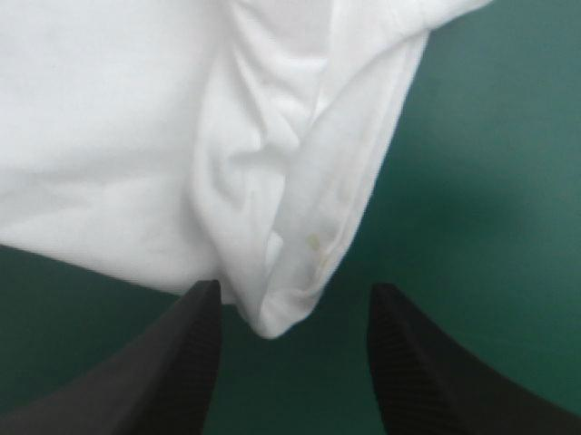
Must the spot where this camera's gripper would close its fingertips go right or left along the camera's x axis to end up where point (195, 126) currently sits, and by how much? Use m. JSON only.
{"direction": "left", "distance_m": 0.027}

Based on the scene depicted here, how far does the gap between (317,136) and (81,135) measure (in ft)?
0.222

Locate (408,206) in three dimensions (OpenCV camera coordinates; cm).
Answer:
(3.4, 0.3, 12.7)

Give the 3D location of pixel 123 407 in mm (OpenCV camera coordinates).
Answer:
(-24, 30, 65)

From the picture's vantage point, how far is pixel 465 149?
12.1 cm

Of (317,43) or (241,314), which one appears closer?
(317,43)

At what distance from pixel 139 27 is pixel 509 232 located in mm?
115

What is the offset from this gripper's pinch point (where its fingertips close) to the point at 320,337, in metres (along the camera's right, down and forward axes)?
(0.008, 0.013, 0.020)

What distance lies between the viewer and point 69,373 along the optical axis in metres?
0.158

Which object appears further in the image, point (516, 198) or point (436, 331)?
point (516, 198)

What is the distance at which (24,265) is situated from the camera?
14.8 centimetres

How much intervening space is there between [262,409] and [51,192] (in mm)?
98

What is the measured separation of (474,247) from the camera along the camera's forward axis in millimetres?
128

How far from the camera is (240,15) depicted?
110 mm

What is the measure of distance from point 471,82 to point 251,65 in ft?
0.186

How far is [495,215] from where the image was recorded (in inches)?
4.90

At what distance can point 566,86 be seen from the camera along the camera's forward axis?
0.373 ft

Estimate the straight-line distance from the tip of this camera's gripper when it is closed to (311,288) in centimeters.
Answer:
1.2

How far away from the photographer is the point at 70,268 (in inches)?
5.78

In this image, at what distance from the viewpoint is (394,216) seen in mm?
128

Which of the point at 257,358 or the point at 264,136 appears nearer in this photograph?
the point at 264,136

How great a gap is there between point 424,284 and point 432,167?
0.116 ft

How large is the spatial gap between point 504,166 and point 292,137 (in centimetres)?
5.8

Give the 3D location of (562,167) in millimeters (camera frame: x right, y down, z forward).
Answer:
(72, -8, 119)

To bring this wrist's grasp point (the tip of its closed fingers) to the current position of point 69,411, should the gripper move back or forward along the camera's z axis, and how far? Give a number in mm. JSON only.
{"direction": "back", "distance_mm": 59}
